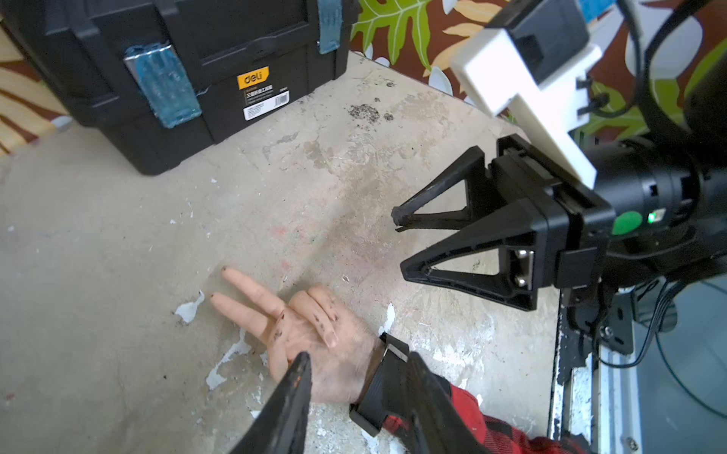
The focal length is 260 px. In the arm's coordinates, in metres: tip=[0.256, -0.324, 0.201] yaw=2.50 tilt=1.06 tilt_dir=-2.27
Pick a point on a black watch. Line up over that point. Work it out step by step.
Black watch: pixel (367, 413)
Going straight down, the gripper lands at: (343, 387)
Gap right in the image ~ 0.020 m
Gap up in the image ~ -0.016 m
Image right, in the arm's axes = (cos(yaw), sin(yaw)) = (cos(2.50), sin(2.50)) = (-0.801, 0.598)
Image up, in the arm's axes = (-sin(yaw), cos(yaw)) = (-0.598, -0.801)
Move = gap right * image right + gap up * image up = 0.020 * (-0.801, 0.598) + (-0.016) * (-0.598, -0.801) = (-0.006, 0.025) m
New position = tip + move = (0.256, -0.324) + (-0.006, 0.025) = (0.250, -0.299) m
Length of the move = sqrt((-0.006)**2 + 0.025**2) = 0.026 m
Lined up already (within 0.02 m)? 0.026 >= 0.02, so no
